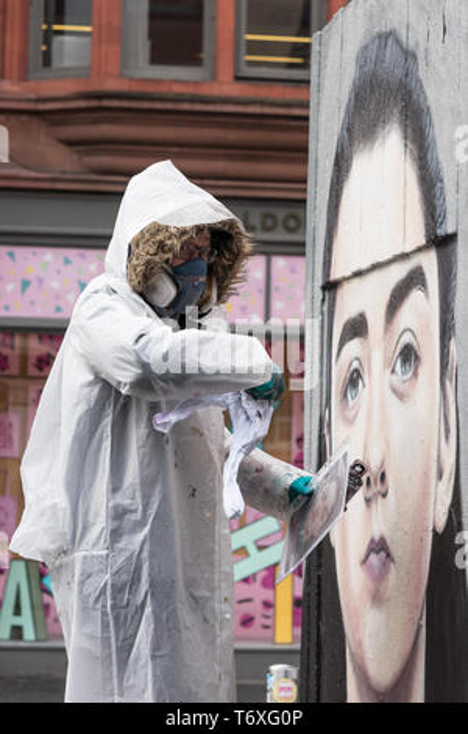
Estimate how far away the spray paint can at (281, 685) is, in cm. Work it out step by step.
Endpoints: (281, 663), (281, 702)
Real size: about 15.5 cm
Size in pixels = 702 - 663 = 39 px
Focal length: about 1490 px
Distance from the camera = focal length * real size / size in pixels = 1490 * 15.5 / 39 = 592.2 cm
